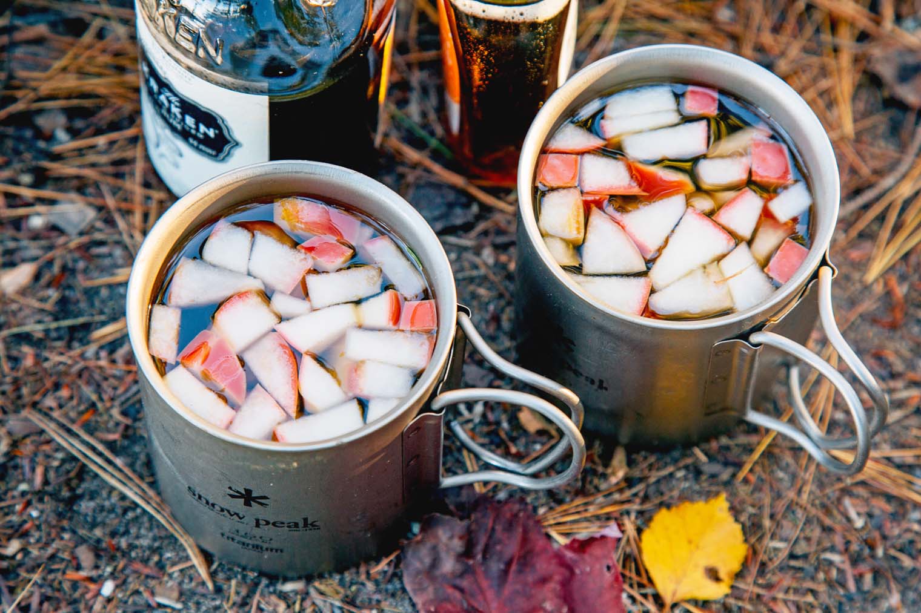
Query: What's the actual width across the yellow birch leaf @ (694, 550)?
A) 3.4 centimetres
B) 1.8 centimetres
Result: A) 3.4 centimetres
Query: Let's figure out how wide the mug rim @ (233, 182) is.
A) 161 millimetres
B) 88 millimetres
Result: B) 88 millimetres
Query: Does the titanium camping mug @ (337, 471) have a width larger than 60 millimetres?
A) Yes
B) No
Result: A) Yes
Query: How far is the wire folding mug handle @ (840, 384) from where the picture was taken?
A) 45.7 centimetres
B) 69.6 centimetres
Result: A) 45.7 centimetres
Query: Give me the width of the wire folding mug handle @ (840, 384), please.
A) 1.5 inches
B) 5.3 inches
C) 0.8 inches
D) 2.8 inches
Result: A) 1.5 inches
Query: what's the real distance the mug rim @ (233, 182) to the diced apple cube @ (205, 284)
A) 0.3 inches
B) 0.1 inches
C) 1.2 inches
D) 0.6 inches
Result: C) 1.2 inches
